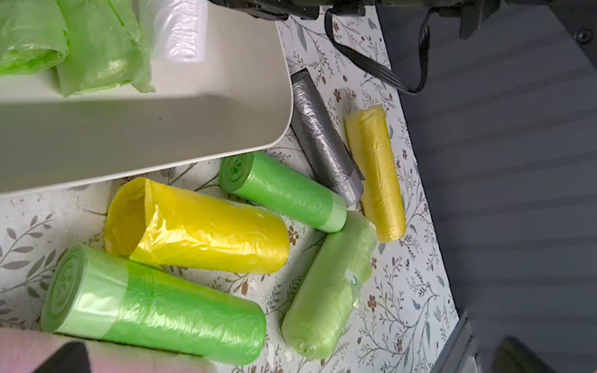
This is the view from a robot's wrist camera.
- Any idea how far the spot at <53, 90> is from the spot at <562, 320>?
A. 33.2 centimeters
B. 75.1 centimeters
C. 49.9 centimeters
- B. 75.1 centimeters
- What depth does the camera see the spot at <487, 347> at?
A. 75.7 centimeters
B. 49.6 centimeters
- A. 75.7 centimeters
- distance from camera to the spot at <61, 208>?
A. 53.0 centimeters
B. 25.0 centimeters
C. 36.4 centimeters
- B. 25.0 centimeters
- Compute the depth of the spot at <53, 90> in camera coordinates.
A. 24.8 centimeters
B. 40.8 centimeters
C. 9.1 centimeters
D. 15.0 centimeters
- A. 24.8 centimeters
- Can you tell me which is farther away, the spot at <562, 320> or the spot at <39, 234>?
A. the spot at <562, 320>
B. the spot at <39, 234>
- A. the spot at <562, 320>
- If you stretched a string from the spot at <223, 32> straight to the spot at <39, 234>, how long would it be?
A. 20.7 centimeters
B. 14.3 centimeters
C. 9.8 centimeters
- A. 20.7 centimeters
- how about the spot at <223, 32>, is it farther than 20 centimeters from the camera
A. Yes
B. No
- A. Yes
